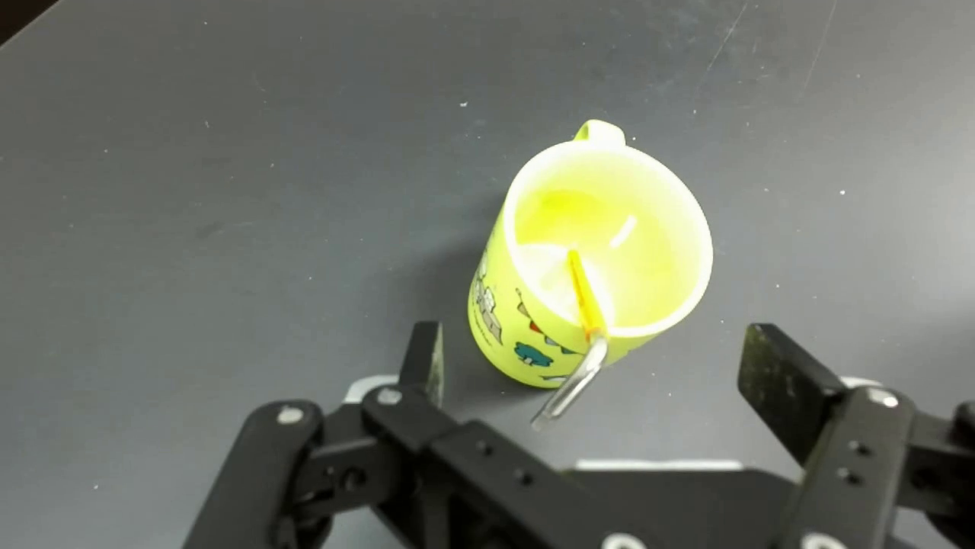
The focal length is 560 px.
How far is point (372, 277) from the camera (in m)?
0.299
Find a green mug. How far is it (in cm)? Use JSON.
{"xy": [510, 335], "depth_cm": 24.1}
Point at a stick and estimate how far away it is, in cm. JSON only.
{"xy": [584, 298], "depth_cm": 20.7}
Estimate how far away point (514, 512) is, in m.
0.078
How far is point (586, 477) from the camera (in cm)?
9.3
